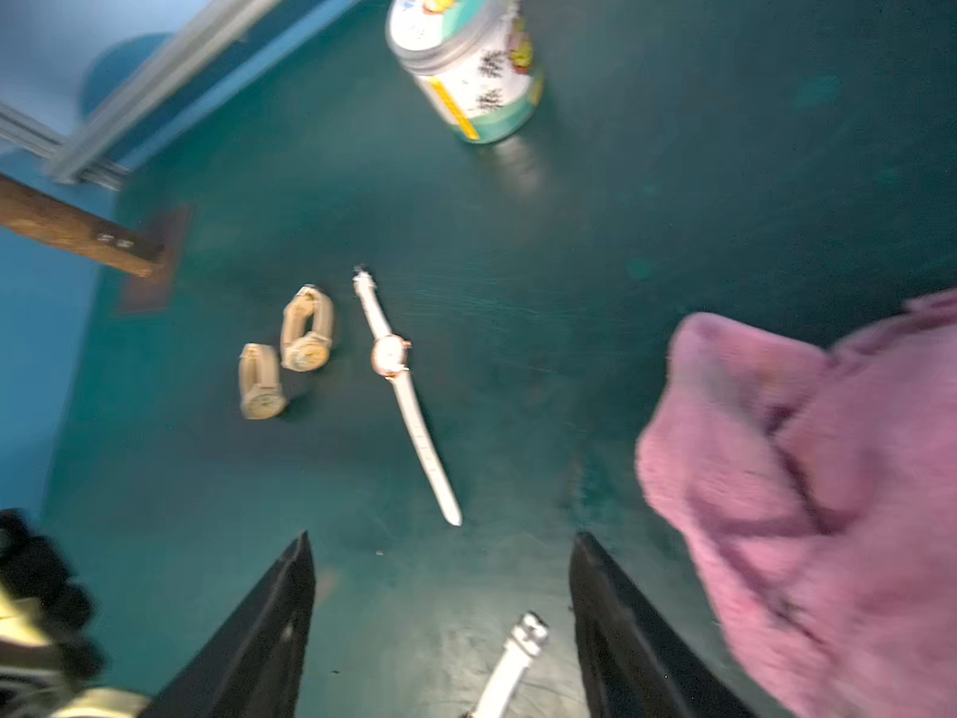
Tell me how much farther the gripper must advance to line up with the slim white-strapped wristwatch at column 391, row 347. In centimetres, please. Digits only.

21.0

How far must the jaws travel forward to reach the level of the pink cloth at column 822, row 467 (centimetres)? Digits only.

4.6

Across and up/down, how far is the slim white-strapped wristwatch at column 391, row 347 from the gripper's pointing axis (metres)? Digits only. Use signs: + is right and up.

(-0.034, -0.055)

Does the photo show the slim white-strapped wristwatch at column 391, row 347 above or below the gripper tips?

Above

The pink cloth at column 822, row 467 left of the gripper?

No

